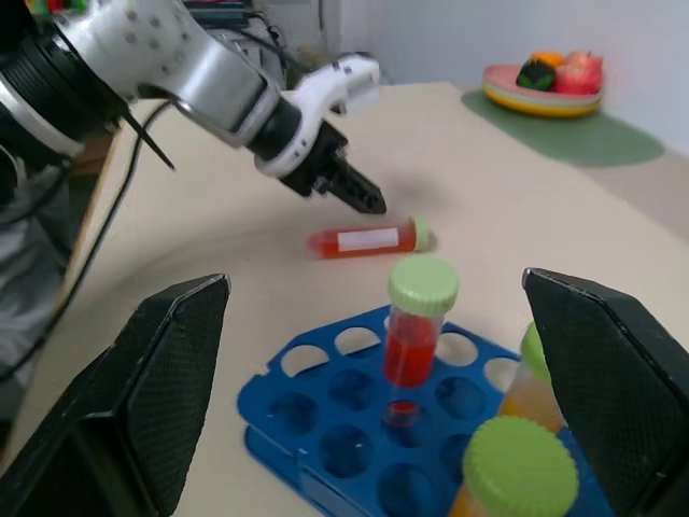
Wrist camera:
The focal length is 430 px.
<question>Compute the norm of the vector from the spot at pixel (431, 487) to the spot at pixel (628, 416).
Options: 146 millimeters | 307 millimeters | 1361 millimeters | 646 millimeters</question>
<answer>146 millimeters</answer>
<question>Compute the norm of the vector from the spot at pixel (41, 396) to the spot at pixel (290, 106).
Options: 148 millimeters | 458 millimeters | 806 millimeters | 260 millimeters</question>
<answer>260 millimeters</answer>
<question>Compute the norm of the vector from the spot at pixel (44, 105) to the spot at pixel (669, 363).
Options: 151 millimeters | 307 millimeters</question>
<answer>307 millimeters</answer>
<question>quick q: the spot at pixel (628, 416) farther from cam than the spot at pixel (41, 396)?
Options: No | Yes</question>
<answer>No</answer>
<question>Tell me which of the spot at pixel (431, 487) and the spot at pixel (290, 106) sits nearer to the lens.
Options: the spot at pixel (290, 106) | the spot at pixel (431, 487)</question>
<answer>the spot at pixel (431, 487)</answer>
